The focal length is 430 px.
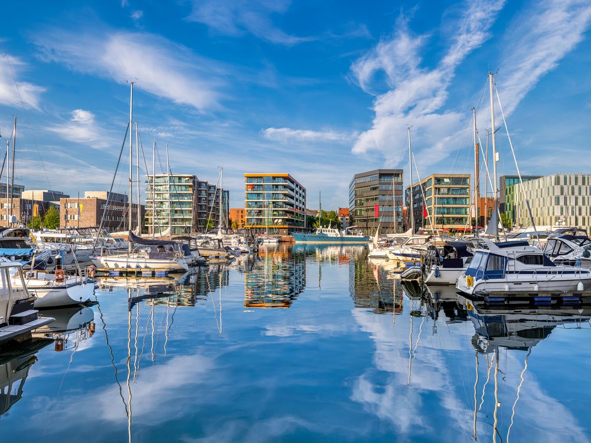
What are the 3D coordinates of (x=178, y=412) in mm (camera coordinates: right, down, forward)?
(-2486, 4103, 9496)

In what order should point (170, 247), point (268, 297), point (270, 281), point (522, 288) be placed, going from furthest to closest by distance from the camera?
point (170, 247)
point (270, 281)
point (268, 297)
point (522, 288)

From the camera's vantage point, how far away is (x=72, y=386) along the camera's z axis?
1123 cm

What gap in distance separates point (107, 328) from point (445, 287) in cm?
2124

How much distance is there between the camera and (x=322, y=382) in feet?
36.5

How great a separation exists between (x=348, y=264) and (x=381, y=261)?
20.6 feet

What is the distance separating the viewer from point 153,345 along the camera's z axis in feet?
49.6

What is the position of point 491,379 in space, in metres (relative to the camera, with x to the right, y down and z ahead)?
(5.21, 4.20, 11.14)

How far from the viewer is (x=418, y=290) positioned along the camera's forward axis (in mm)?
28757

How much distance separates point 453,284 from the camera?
2933 cm

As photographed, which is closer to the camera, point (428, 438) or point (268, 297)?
point (428, 438)

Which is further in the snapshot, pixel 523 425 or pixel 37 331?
pixel 37 331

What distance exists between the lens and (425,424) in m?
8.66

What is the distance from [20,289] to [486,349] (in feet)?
53.6

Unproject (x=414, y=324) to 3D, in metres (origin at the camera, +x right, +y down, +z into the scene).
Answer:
(5.11, 4.42, 18.26)

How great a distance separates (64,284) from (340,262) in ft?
126

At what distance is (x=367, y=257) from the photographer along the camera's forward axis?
210 ft

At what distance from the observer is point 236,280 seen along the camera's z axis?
3486 cm

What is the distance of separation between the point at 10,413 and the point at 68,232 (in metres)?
57.9

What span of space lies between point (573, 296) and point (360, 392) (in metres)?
17.8

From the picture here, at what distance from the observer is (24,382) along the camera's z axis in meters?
11.7

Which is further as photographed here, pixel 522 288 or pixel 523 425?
pixel 522 288

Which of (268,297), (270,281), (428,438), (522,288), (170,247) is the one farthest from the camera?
(170,247)
